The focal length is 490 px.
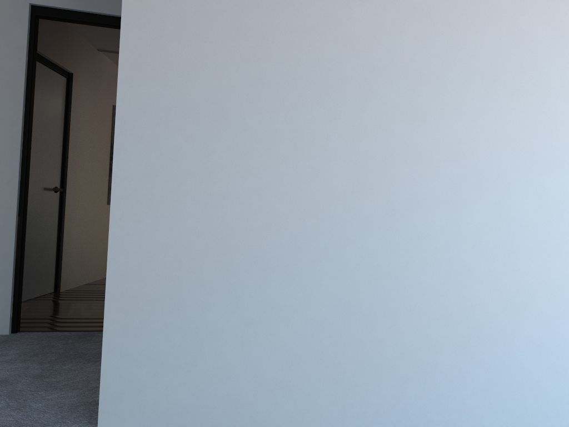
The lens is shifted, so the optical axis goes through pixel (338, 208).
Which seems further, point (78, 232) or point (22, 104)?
point (78, 232)

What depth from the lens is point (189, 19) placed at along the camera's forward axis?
1870 millimetres

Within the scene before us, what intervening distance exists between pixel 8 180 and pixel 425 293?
2712 mm

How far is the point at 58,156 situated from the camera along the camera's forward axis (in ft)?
15.0

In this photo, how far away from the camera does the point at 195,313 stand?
1.85 metres

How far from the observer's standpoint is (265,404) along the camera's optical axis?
6.14ft

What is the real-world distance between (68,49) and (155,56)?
340cm

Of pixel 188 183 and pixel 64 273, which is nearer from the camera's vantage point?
pixel 188 183

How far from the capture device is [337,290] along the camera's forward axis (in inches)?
74.9

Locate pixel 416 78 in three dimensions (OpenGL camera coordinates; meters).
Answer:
(0.31, 0.52, -1.94)

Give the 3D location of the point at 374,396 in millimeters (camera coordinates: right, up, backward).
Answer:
(140, -732, -1909)

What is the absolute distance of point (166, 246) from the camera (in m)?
1.85

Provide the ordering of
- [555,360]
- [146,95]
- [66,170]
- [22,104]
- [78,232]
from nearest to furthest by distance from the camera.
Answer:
[146,95]
[555,360]
[22,104]
[66,170]
[78,232]

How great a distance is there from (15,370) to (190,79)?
5.71 feet

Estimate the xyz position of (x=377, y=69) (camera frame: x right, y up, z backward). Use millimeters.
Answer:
(156, 548, -1932)

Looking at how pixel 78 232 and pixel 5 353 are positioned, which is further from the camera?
pixel 78 232

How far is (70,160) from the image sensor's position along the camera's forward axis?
15.5 feet

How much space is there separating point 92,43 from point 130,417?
4414mm

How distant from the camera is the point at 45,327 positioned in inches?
129

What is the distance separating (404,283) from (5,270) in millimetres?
2599

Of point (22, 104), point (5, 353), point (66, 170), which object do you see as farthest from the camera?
point (66, 170)

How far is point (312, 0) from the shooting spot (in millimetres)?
1912

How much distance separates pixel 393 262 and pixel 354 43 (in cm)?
88
